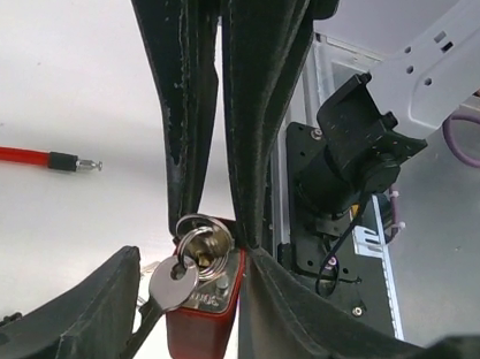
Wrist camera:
the key near (172,284) separation from fingertips: 1.4 inches
distance from fingertips to the red padlock: 1.5 inches
